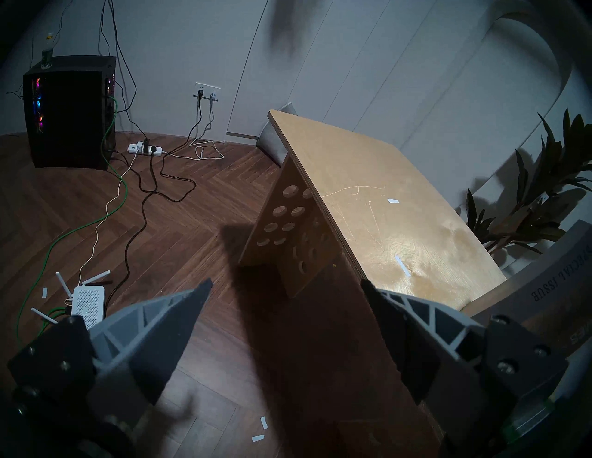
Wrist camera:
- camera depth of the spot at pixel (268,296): 108.8 cm
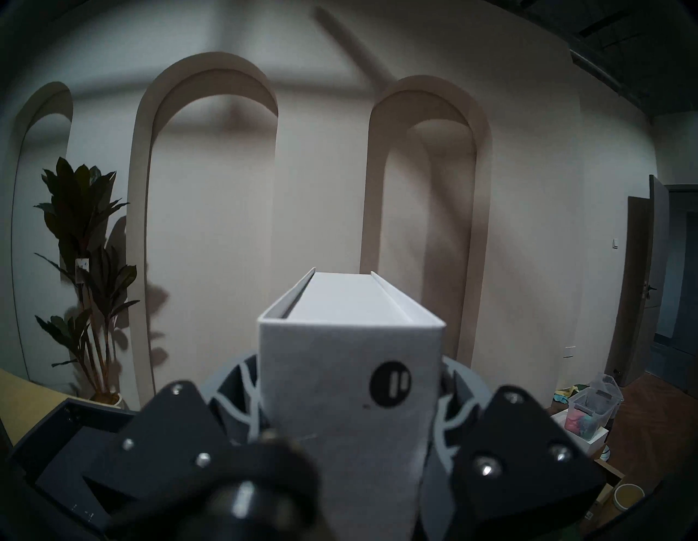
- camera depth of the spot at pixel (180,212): 149.5 cm
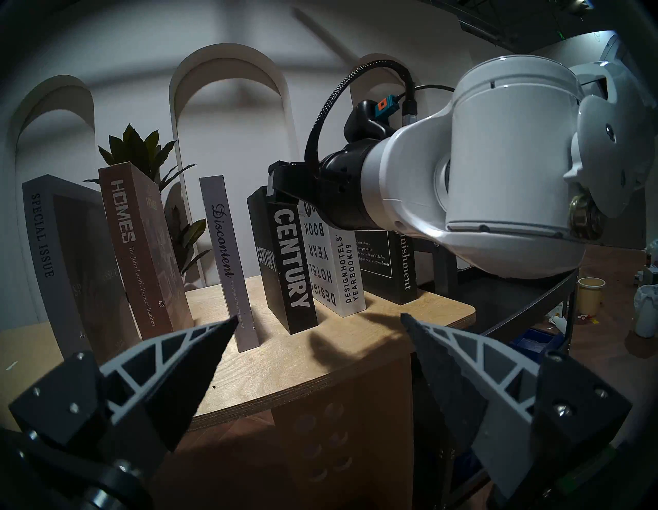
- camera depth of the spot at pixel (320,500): 63.7 cm
